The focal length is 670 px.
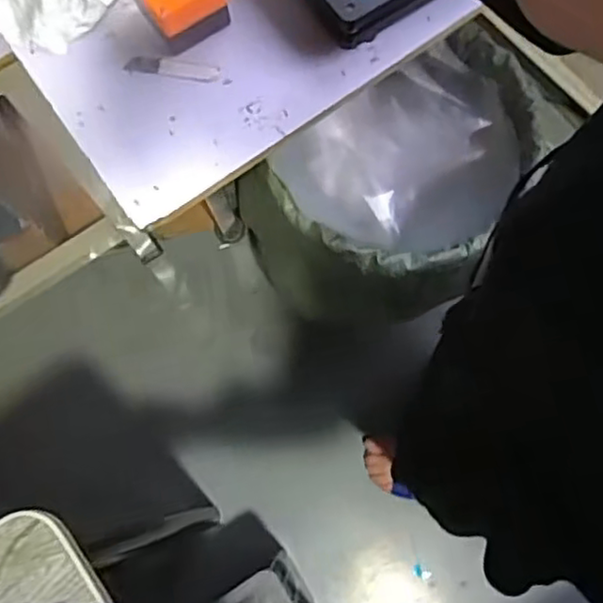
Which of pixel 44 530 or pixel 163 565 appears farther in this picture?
pixel 163 565

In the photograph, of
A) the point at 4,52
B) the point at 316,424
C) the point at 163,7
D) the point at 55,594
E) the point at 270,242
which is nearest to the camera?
the point at 55,594

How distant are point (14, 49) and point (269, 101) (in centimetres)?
26.4

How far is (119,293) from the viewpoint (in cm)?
128.8

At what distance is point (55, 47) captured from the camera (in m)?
0.655

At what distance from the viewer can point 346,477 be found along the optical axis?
119.5 cm

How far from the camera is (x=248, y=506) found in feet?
3.834

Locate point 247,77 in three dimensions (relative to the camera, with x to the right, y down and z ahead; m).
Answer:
(-0.053, -0.224, 0.645)

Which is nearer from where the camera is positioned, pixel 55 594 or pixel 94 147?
pixel 55 594

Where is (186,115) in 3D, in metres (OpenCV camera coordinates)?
(-0.111, -0.183, 0.636)

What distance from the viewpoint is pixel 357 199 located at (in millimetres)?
974

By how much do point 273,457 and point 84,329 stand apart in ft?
1.390

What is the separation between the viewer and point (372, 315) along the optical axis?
102.0 centimetres

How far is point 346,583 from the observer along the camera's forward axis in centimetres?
112.4

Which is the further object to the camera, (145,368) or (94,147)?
(145,368)

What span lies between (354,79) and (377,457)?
0.701 meters

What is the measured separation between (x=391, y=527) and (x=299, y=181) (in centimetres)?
61.4

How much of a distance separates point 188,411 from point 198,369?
0.245ft

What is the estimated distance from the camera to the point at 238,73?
2.118ft

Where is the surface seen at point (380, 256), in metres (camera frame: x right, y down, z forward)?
(0.102, -0.062, 0.857)

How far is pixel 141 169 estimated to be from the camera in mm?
622

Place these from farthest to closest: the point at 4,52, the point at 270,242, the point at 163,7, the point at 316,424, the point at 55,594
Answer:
the point at 316,424 → the point at 270,242 → the point at 4,52 → the point at 163,7 → the point at 55,594

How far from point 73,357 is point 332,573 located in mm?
588
